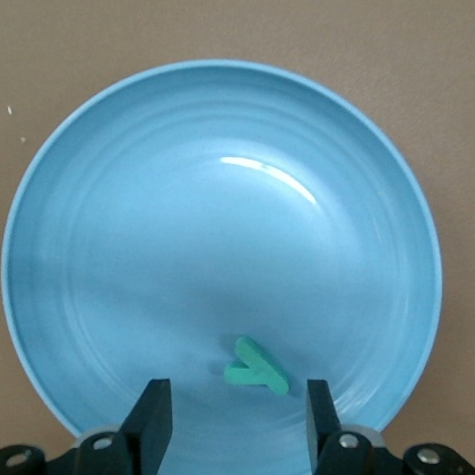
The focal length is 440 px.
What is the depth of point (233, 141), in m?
0.204
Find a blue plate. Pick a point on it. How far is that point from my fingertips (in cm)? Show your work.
Where the fingertips would meet: at (237, 402), depth ≈ 16.4 cm
Blue plate: at (214, 203), depth ≈ 20.9 cm
Ahead = object depth − fingertip depth = 20.9 − 16.4 = 4.5 cm
Right of the fingertips ≈ -1.4 cm
Down from the fingertips ≈ -7.8 cm
Distance = √(ahead² + right² + down²) = √(4.5² + (-1.4)² + (-7.8)²) = 9.1 cm
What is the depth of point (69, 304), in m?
0.213
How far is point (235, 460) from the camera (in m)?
0.212
